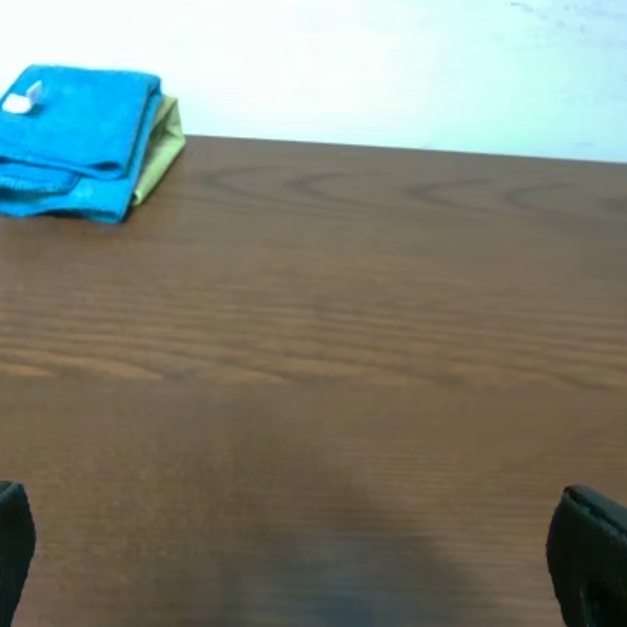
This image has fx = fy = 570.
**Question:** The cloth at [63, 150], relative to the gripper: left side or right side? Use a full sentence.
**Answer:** Relative to the gripper, the cloth at [63, 150] is on the left.

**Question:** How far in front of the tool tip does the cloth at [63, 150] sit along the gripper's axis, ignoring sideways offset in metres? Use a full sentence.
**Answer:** Projected onto the approach axis, the distance from the fingertips to the cloth at [63, 150] comes to 0.375 meters.

